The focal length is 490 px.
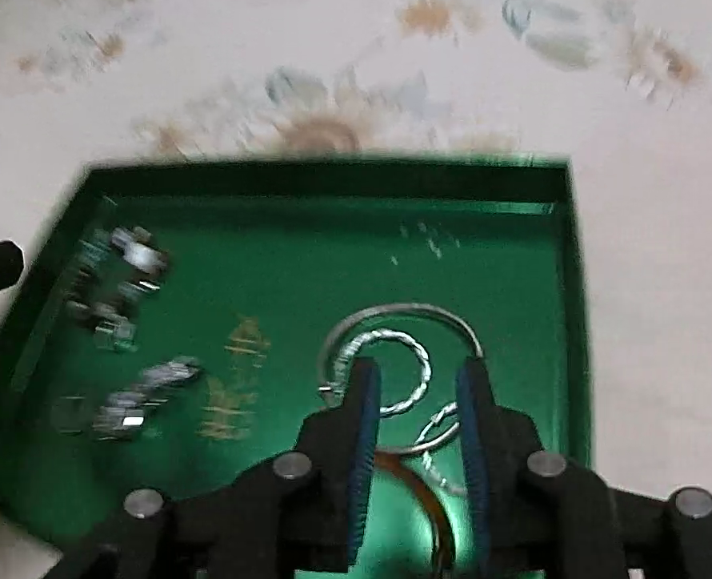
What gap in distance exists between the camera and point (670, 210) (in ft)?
0.732

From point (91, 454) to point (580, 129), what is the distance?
13.00 inches

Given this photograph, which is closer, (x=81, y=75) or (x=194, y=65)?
(x=194, y=65)

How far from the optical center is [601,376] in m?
0.183

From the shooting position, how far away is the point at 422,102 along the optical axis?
0.303 m

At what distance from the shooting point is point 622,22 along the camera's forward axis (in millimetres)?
340

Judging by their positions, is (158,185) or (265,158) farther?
(158,185)

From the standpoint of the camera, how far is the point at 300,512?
0.076 meters

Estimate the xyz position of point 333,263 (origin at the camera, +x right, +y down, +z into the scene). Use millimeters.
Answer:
(-11, -13, 245)

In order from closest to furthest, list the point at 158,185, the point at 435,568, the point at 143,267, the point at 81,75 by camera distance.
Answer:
the point at 435,568, the point at 143,267, the point at 158,185, the point at 81,75

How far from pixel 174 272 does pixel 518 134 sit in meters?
0.217

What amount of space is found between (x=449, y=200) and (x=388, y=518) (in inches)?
6.23

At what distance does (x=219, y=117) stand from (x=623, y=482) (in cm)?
33.2

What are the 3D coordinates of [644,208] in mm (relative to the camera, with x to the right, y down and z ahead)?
(153, -41, 228)

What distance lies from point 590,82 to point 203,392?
0.314 metres

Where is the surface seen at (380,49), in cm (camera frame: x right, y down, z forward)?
(1.6, -18.6, 35.2)

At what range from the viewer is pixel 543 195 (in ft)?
0.760

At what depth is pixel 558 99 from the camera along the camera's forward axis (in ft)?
0.947

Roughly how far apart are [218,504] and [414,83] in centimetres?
30.8

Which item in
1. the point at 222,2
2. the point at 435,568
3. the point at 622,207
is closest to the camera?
the point at 435,568

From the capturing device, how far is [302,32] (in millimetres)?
391

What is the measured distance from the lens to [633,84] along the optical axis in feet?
0.948

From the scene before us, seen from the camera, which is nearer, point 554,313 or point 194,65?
point 554,313
